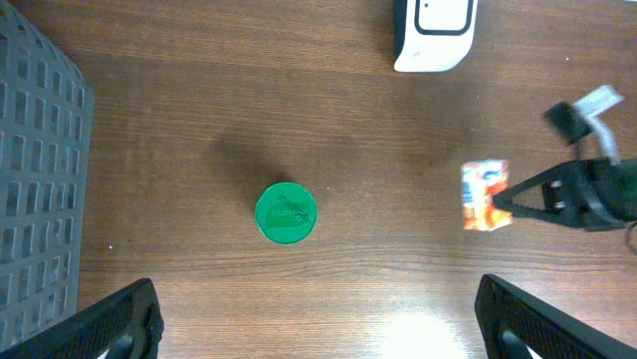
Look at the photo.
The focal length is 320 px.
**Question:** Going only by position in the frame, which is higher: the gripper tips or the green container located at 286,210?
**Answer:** the green container located at 286,210

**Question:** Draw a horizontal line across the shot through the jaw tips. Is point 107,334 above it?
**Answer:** no

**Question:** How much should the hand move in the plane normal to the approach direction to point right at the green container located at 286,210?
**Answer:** 0.035 m left, then 0.106 m down

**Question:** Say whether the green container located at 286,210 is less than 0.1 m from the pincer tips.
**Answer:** no

